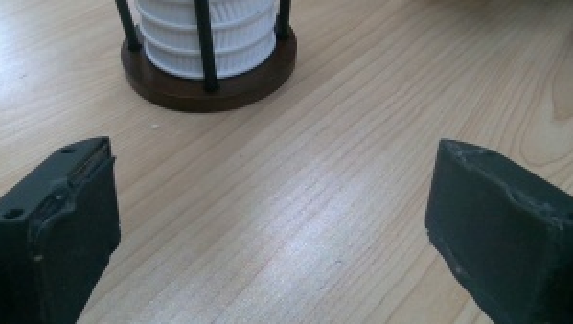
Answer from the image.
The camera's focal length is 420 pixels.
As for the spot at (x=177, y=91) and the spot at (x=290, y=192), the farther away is the spot at (x=177, y=91).
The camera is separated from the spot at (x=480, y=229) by 9 centimetres.
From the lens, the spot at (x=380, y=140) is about 22 centimetres away.
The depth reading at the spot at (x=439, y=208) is 10 centimetres.
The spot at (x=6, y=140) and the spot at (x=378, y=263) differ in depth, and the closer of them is the spot at (x=378, y=263).
